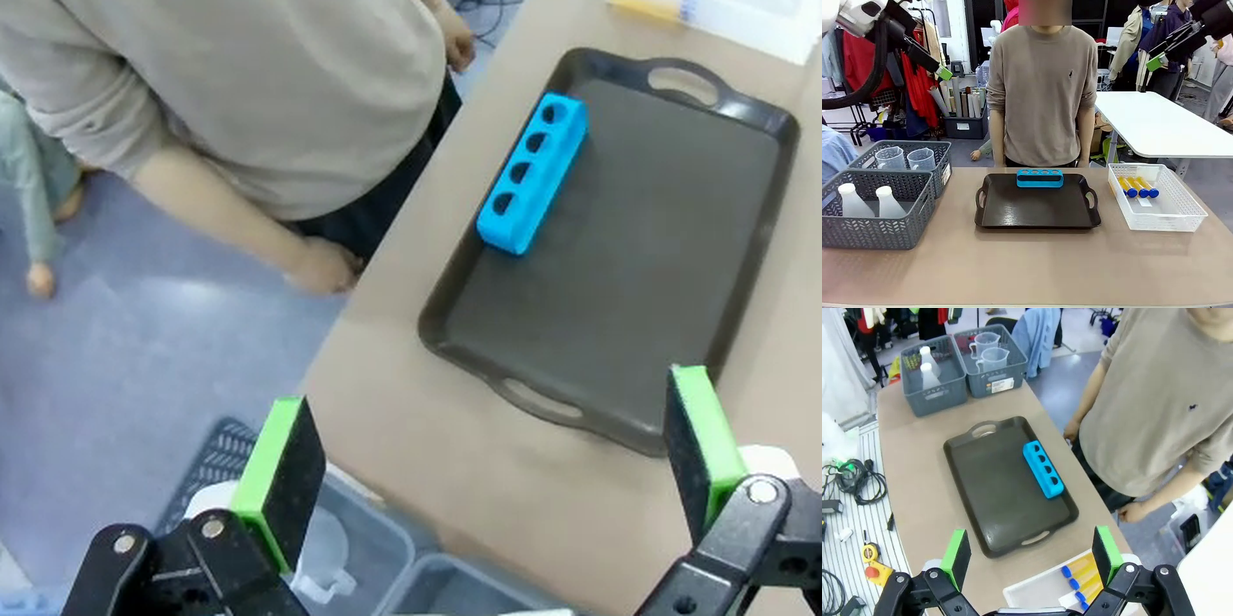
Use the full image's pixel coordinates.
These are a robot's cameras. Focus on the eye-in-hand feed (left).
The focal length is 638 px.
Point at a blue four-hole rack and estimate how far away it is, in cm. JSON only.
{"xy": [533, 170], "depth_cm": 63.5}
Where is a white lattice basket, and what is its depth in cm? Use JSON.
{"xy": [726, 22], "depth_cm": 66.5}
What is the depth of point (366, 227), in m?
0.90
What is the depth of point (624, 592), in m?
0.49
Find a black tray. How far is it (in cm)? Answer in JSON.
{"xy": [656, 267], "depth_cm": 60.8}
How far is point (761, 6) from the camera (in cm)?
70.0
